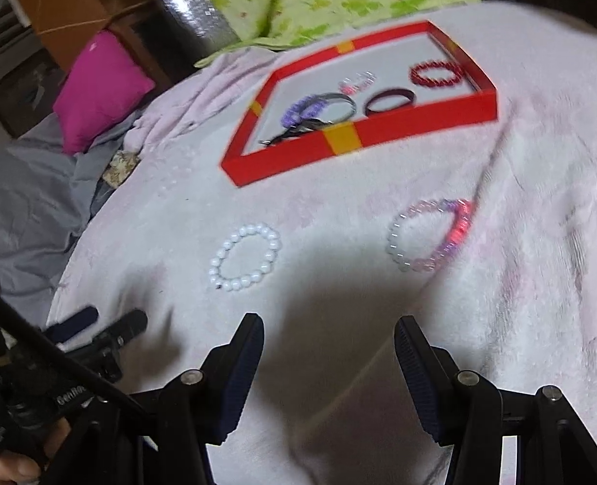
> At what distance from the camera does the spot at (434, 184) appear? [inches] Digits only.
7.4
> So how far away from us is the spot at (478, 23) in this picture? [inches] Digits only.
12.9
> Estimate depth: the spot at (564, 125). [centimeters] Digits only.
15.7
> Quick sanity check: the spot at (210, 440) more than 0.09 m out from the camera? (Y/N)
N
